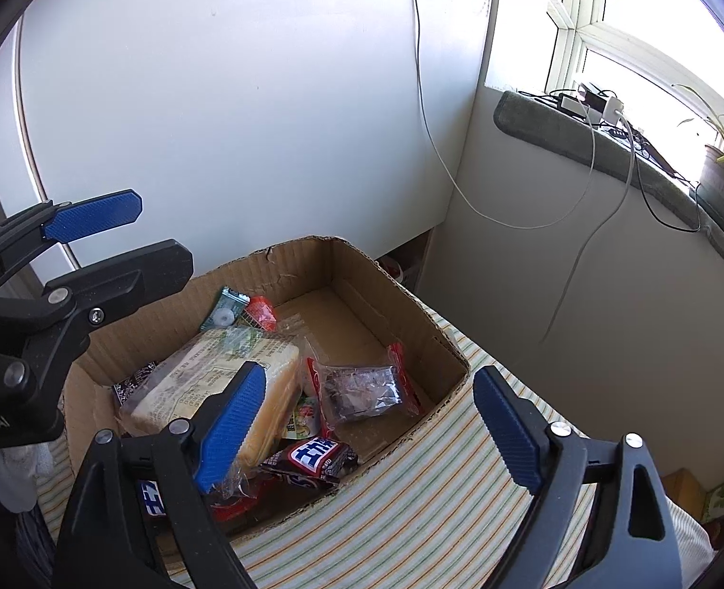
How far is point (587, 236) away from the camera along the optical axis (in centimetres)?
37.6

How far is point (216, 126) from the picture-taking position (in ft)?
0.655

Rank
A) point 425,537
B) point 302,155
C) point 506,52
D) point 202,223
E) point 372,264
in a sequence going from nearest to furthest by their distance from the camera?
point 425,537
point 372,264
point 202,223
point 302,155
point 506,52

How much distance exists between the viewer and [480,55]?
34.8 cm

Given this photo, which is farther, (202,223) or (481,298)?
(481,298)

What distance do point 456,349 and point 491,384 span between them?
0.259 feet

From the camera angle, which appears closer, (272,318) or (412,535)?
(412,535)

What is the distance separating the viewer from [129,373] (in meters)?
0.184

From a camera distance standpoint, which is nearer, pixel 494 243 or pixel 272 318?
pixel 272 318

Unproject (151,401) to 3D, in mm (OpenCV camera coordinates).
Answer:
(-117, 60, 125)

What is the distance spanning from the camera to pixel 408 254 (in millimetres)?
697

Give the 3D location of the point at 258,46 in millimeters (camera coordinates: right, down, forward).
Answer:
(-89, -209, 170)

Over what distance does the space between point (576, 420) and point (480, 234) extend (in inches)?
19.66

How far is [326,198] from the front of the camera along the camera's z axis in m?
0.351

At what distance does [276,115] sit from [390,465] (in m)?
0.308

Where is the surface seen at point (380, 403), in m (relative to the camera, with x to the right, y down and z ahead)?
(0.011, 0.067, 0.171)

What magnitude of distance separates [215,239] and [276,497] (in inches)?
9.48

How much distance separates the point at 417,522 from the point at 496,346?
55.9cm

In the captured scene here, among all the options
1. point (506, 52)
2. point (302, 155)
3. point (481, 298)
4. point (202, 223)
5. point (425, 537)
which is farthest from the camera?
point (481, 298)

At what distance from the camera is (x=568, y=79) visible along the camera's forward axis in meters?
0.646

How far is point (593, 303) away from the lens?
1.341ft

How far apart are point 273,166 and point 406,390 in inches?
9.49

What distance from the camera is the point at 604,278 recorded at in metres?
0.375
